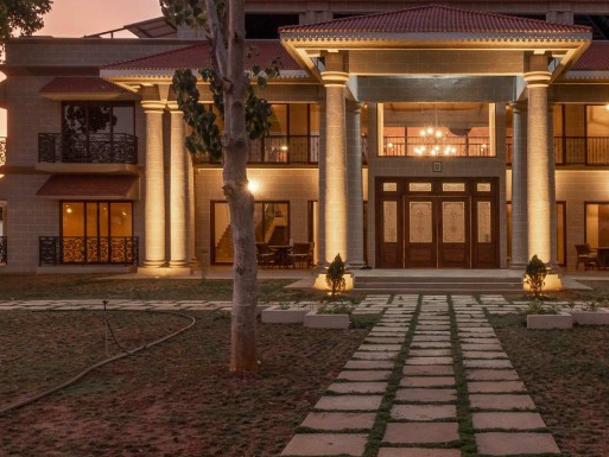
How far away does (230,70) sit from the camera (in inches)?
331

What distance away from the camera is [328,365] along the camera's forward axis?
8997mm

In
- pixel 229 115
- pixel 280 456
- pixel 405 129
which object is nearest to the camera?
pixel 280 456

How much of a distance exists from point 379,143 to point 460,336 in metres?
12.5

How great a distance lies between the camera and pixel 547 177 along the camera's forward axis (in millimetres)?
17106

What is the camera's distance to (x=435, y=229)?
72.6 ft

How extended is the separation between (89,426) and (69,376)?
2300 millimetres

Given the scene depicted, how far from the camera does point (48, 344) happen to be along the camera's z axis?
36.9 feet

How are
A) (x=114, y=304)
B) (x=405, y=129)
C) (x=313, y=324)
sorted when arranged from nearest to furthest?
(x=313, y=324), (x=114, y=304), (x=405, y=129)

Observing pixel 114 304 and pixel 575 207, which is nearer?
pixel 114 304

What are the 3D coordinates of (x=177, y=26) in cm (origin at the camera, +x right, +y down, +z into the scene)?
(-140, -229, 854)

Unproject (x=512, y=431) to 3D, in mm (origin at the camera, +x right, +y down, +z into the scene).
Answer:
(1661, 1607, 5934)

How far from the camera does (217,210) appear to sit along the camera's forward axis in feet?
84.7

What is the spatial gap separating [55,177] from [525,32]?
656 inches

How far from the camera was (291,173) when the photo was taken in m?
25.0

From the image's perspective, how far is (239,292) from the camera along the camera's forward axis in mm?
8623

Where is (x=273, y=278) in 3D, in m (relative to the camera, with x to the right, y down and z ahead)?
(-0.76, 1.33, 21.42)

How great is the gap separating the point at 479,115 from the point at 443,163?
75.2 inches

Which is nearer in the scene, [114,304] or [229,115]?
[229,115]

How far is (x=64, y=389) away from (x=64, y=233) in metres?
19.5

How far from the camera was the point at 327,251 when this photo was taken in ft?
58.9

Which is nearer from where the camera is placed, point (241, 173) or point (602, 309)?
point (241, 173)

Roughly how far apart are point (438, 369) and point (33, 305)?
422 inches
